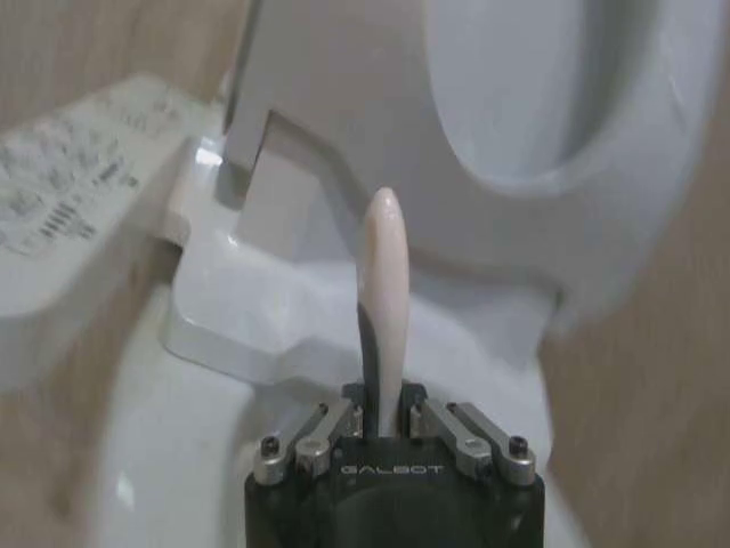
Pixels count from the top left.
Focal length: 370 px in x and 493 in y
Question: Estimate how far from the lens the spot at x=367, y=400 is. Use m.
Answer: 0.173m

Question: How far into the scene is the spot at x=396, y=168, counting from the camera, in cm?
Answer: 29.6cm

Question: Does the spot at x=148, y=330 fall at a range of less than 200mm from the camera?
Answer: No

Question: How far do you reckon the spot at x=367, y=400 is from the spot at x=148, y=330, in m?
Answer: 0.182m

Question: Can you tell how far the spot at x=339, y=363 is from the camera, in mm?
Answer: 313mm

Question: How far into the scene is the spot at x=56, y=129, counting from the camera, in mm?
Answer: 219mm

